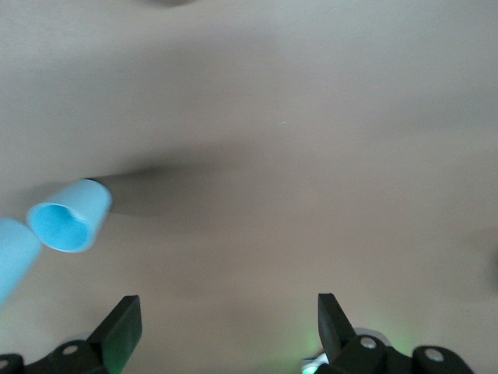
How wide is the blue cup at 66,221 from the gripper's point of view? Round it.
Maybe 0.11 m.
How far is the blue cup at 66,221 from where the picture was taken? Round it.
The camera is 0.40 m from the blue cup at 66,221.
